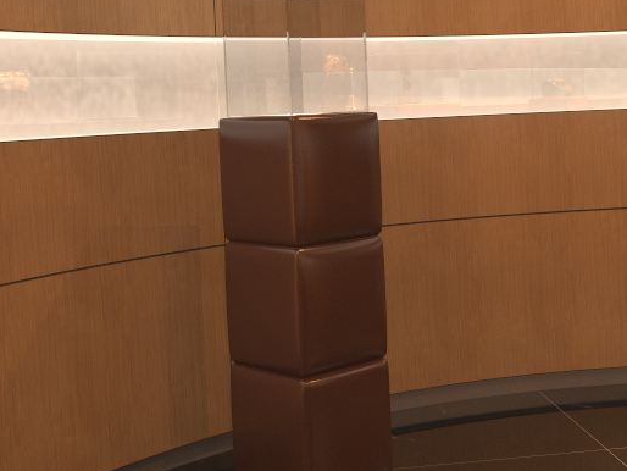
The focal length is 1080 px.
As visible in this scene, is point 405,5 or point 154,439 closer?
point 154,439

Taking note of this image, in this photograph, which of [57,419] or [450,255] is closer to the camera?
[57,419]

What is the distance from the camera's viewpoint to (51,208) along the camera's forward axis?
4175mm

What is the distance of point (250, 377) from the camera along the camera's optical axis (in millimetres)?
4286

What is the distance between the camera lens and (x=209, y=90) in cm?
473

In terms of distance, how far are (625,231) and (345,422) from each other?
216 cm

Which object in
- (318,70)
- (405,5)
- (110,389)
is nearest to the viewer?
(318,70)

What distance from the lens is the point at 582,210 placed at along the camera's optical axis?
18.2 ft

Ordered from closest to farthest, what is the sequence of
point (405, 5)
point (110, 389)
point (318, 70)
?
point (318, 70) < point (110, 389) < point (405, 5)

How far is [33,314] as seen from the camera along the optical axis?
13.5 feet

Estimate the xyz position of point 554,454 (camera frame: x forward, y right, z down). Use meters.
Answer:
(4.68, 1.03, 0.93)

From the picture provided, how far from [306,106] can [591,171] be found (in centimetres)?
209

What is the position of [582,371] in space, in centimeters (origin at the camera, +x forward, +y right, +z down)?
(569, 141, 71)

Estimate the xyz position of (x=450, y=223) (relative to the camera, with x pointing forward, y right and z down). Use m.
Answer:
(5.41, 0.69, -0.06)

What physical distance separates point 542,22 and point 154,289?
7.84 feet

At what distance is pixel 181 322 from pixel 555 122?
7.14ft

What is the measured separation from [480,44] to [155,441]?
2452 millimetres

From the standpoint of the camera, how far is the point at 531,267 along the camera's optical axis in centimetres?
554

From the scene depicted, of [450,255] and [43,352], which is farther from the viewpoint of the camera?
[450,255]

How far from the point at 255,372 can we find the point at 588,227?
2.16 meters

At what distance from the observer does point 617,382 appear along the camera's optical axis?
5.71 metres

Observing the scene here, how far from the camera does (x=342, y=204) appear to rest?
411 centimetres

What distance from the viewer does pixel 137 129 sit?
4.49m
